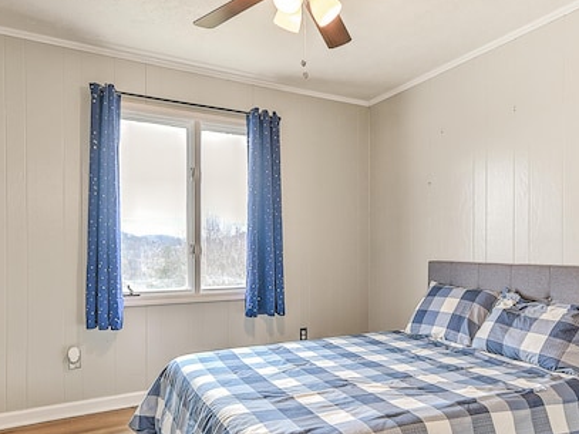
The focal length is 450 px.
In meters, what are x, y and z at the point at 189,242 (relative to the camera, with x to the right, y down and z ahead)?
(-0.78, 0.21, 3.55)

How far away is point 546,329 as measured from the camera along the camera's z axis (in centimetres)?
230

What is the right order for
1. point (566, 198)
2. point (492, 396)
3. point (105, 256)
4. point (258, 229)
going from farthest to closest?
1. point (258, 229)
2. point (105, 256)
3. point (566, 198)
4. point (492, 396)

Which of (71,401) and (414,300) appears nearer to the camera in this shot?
(71,401)

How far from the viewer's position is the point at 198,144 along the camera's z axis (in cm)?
361

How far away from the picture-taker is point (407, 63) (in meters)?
3.49

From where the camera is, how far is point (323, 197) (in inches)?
162

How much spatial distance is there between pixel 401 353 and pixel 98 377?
213 centimetres

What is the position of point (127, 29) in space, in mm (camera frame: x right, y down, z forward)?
(-1037, -1196, 2998)

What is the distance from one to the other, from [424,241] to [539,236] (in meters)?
1.00

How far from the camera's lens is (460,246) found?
10.9 ft

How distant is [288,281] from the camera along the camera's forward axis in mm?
3903

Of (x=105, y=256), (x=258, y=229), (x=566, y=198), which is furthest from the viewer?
(x=258, y=229)

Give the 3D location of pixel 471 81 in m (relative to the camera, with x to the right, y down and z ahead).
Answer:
(1.31, -0.97, 3.28)

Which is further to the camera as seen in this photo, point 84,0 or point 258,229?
point 258,229

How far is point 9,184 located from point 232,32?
176cm

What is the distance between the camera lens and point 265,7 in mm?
2775

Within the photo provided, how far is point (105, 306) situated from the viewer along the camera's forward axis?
3.04 meters

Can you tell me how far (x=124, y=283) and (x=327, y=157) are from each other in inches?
81.4

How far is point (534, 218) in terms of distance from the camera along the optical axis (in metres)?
2.79

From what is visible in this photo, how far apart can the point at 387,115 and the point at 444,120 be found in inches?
28.9

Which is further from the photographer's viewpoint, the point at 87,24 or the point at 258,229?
the point at 258,229

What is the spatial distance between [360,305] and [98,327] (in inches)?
90.8
